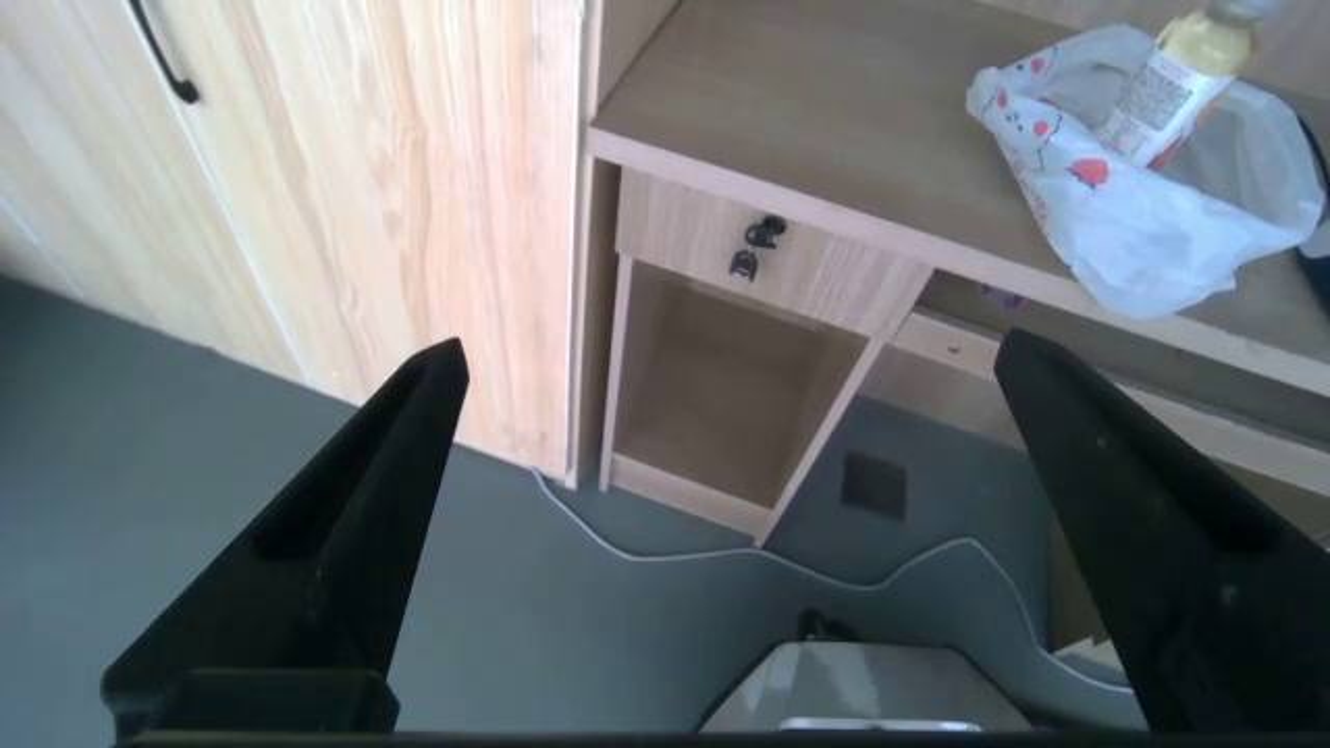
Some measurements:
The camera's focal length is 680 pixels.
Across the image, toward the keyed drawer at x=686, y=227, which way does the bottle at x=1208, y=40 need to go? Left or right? left
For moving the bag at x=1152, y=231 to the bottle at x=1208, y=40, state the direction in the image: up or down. up
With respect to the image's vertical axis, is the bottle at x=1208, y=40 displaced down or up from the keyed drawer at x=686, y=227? up
